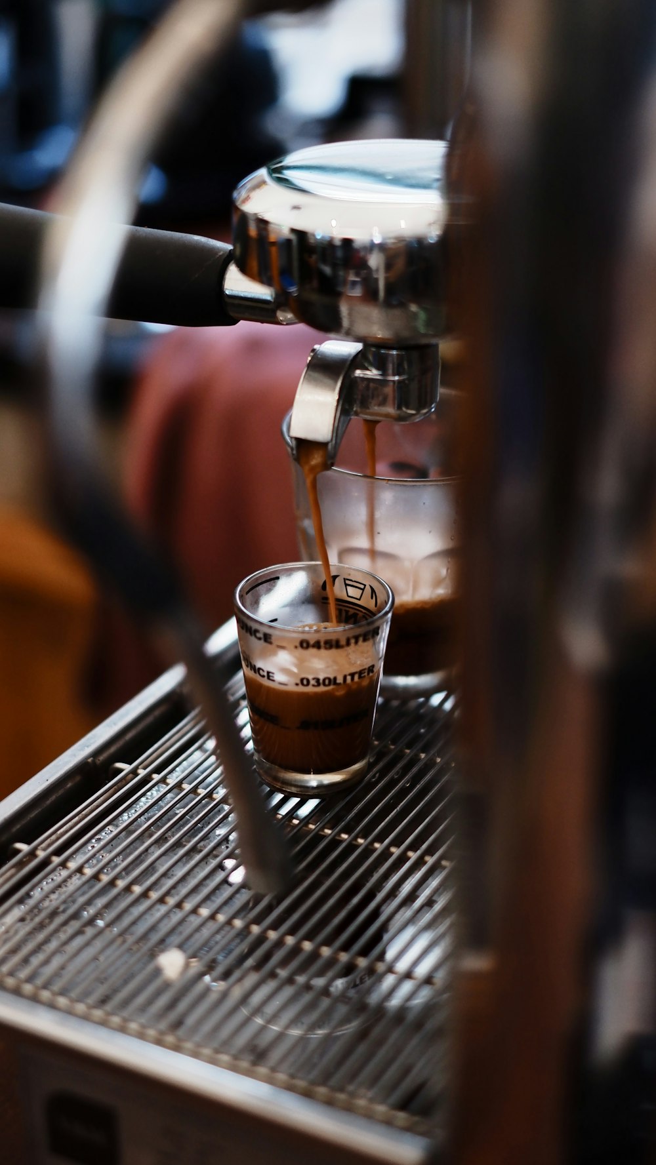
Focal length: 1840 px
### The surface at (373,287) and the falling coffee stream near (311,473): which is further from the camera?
The falling coffee stream near (311,473).

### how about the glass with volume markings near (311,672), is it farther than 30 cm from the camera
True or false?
True.

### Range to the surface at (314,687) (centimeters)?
~54.2 cm.

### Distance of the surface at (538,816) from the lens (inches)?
~15.5 in.

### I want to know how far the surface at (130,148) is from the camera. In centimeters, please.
~37.2 cm.

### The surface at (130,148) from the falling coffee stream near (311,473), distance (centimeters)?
~16.8 cm.

